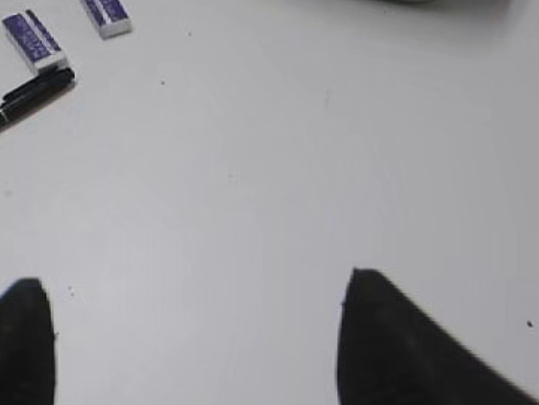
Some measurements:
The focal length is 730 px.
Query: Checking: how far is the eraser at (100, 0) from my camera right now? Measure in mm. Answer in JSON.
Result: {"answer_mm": 462}
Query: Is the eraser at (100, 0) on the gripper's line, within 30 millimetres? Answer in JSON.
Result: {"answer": false}
